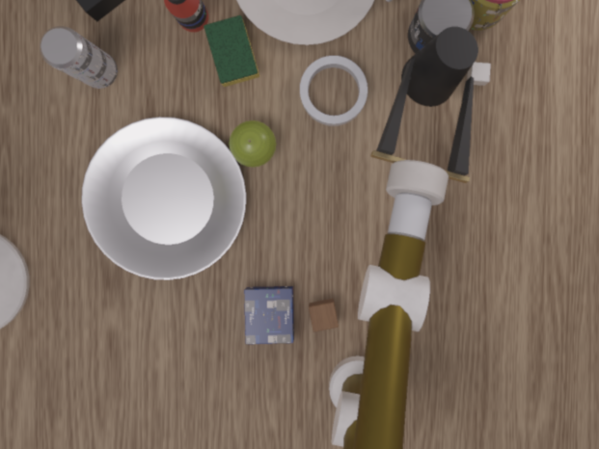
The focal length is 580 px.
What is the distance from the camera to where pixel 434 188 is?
2.133ft

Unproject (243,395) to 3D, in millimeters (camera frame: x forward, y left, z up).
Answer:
(891, 83, -258)

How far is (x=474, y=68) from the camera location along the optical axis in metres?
0.834

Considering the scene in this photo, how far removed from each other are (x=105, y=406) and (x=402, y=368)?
51.5 centimetres

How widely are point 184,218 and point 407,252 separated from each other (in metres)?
0.377

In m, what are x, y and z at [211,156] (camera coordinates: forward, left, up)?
(0.869, 0.128, 0.100)

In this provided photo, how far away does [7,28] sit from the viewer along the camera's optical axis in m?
0.890

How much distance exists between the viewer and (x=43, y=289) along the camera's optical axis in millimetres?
899

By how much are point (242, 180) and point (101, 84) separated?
0.244 meters

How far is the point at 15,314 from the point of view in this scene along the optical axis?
89.1 cm

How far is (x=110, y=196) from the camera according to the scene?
881 mm

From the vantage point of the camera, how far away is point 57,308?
0.899 m

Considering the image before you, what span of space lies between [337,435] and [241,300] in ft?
0.893

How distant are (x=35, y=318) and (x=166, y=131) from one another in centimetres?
34.1

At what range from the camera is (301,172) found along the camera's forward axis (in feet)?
2.876

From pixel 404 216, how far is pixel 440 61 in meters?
0.182

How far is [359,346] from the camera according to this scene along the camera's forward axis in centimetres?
88.1

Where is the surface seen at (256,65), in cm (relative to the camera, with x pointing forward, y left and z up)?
(85.4, 6.2, 23.2)
